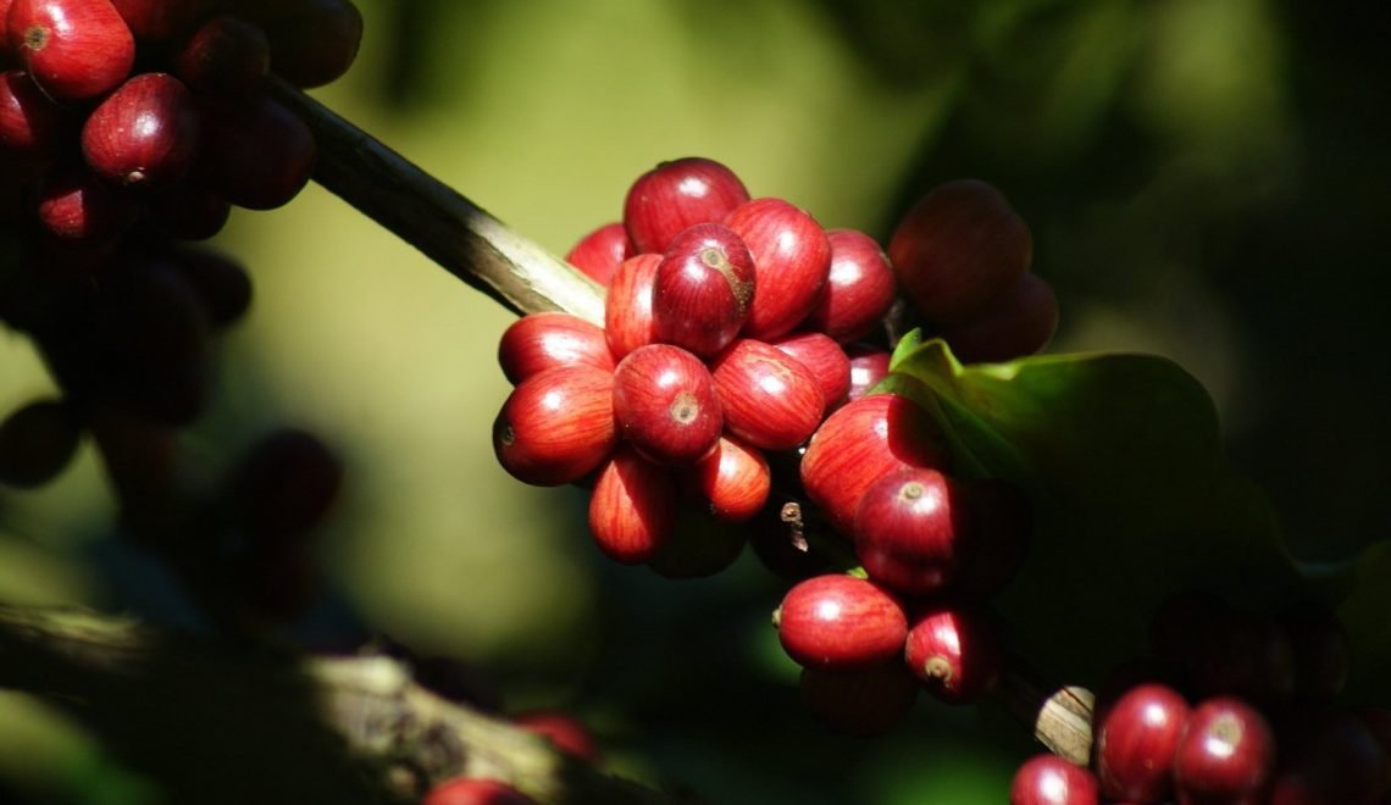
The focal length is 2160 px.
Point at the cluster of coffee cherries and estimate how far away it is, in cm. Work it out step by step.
Position in the image: (735, 354)
Opposite edges: (505, 466), (1014, 216)
Apparent size = √((1014 − 505)² + (466 − 216)²) = 567 px
Actual size ≈ 6.1 cm
Distance from the camera = focal length × actual size / apparent size = 2160 × 6.1 / 567 = 23.2 cm
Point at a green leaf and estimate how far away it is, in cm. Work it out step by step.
Position in the image: (1108, 498)
Opposite edges: (920, 344), (1383, 610)
Apparent size = √((1383 − 920)² + (610 − 344)²) = 534 px
Actual size ≈ 5.4 cm
Distance from the camera = focal length × actual size / apparent size = 2160 × 5.4 / 534 = 21.8 cm
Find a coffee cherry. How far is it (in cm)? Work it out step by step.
Position in the image: (866, 453)
Opposite edges: (807, 494), (925, 411)
Apparent size = √((925 − 807)² + (494 − 411)²) = 144 px
Actual size ≈ 1.5 cm
Distance from the camera = focal length × actual size / apparent size = 2160 × 1.5 / 144 = 22.5 cm
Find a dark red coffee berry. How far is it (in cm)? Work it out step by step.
Position in the image: (959, 250)
Opposite edges: (913, 301), (1004, 199)
Apparent size = √((1004 − 913)² + (301 − 199)²) = 137 px
Actual size ≈ 1.6 cm
Distance from the camera = focal length × actual size / apparent size = 2160 × 1.6 / 137 = 25.2 cm
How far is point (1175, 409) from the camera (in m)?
0.207
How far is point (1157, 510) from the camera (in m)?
0.218
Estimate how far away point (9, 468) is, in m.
0.286
